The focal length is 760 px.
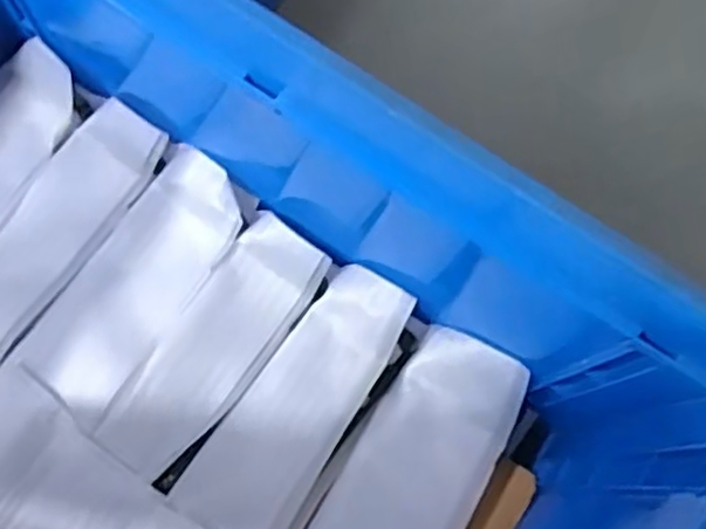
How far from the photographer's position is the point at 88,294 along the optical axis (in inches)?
23.91

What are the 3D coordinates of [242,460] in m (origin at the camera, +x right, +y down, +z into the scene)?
(-0.085, 0.151, 0.580)

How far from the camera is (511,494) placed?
59.9 cm

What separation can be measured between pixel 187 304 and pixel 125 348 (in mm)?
60

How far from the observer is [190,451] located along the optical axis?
1.909 ft

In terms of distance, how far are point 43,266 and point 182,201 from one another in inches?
5.03

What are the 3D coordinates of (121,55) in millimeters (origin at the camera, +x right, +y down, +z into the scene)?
(-197, -177, 634)

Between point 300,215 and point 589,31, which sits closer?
point 300,215

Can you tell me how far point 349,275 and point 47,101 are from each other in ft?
0.965

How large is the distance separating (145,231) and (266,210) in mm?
100

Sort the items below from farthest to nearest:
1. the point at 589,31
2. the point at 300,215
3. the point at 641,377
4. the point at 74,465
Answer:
the point at 589,31
the point at 300,215
the point at 74,465
the point at 641,377

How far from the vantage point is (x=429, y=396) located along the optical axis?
0.583 m

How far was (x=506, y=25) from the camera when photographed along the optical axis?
188.6 cm

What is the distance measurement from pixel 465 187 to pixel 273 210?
29.3cm

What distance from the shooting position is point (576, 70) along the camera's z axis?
1906mm

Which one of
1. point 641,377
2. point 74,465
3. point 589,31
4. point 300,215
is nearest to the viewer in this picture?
point 641,377

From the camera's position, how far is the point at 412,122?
1.132 ft

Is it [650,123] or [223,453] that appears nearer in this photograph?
[223,453]

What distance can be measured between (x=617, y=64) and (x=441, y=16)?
446mm

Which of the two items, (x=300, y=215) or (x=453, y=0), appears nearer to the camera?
(x=300, y=215)

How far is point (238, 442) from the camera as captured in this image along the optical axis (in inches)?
22.97

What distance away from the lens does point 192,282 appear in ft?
1.986

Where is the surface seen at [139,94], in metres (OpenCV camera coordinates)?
(-0.179, -0.143, 0.630)
